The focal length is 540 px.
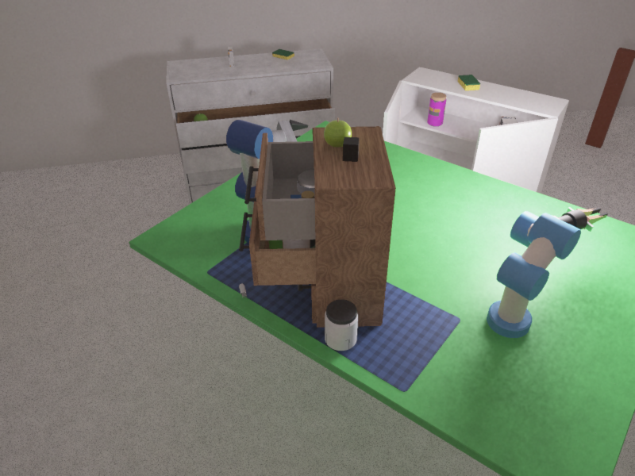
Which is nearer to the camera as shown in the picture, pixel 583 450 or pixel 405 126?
pixel 583 450

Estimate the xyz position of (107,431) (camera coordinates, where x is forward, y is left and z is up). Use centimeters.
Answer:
(216.4, 84.9, -78.5)

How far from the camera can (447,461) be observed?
6.745ft

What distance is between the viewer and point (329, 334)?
133.5 centimetres

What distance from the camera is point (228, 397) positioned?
228.4 cm

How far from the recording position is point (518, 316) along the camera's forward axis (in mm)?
1373

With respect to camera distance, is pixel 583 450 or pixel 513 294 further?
pixel 513 294

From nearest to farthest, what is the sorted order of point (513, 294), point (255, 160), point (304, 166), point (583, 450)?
point (583, 450)
point (513, 294)
point (304, 166)
point (255, 160)

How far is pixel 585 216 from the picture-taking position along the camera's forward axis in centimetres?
147.2

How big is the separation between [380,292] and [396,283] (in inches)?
8.59

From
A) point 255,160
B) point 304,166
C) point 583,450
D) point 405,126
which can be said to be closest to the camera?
point 583,450

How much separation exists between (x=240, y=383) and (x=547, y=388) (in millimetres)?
1413

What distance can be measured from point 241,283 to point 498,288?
73.9cm

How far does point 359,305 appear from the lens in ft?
4.519

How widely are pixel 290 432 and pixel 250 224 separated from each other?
957 millimetres

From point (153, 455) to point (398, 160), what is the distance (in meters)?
1.496

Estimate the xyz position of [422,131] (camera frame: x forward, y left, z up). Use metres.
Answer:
(2.739, -0.538, 0.546)

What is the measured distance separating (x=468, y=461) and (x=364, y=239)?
50.13 inches

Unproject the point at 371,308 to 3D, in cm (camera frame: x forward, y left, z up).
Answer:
(138.4, -13.9, -18.2)

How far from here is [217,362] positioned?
95.60 inches

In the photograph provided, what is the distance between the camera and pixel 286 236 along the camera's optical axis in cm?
124.1

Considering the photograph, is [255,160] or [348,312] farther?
[255,160]

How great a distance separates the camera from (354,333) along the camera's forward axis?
1.338m
